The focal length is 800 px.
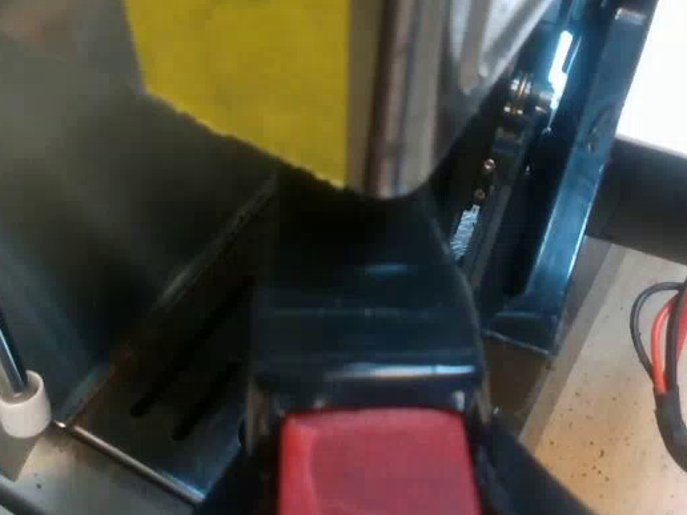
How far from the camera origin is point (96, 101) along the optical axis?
0.206 m

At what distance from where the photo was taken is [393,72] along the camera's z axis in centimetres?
7.0

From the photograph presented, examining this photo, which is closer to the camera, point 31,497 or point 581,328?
point 31,497

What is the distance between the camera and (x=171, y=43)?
0.078 metres

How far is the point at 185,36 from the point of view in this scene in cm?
7.6

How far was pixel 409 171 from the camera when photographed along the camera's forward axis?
79mm

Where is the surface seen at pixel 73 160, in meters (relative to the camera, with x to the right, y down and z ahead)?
(-0.069, -0.025, 0.207)

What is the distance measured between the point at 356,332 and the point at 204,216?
19.7 cm

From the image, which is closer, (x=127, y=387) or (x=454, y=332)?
(x=454, y=332)

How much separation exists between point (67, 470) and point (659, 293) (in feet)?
0.853

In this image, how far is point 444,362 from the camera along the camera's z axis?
9.5 cm

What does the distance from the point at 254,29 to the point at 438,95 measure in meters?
0.018

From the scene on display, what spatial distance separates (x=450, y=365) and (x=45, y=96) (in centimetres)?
13.2

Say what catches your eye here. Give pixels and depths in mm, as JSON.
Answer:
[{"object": "slotted drip tray", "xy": [183, 393], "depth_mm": 259}, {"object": "speckled table", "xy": [602, 411], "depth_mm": 324}]

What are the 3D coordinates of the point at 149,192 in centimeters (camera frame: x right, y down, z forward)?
(-5.9, -2.0, 24.8)

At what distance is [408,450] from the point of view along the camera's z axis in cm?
9.0

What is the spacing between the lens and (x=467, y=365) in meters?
0.095

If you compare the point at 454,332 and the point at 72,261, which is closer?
the point at 454,332
